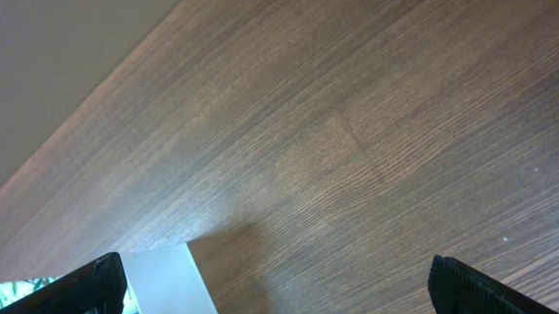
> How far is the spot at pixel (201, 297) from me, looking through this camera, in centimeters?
36.9 centimeters.
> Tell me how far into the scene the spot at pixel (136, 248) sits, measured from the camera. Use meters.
0.438 meters.
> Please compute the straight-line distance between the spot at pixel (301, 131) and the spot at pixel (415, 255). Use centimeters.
17.5 centimeters.
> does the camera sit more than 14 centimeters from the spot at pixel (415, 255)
Yes.
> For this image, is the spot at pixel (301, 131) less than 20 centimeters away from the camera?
No.
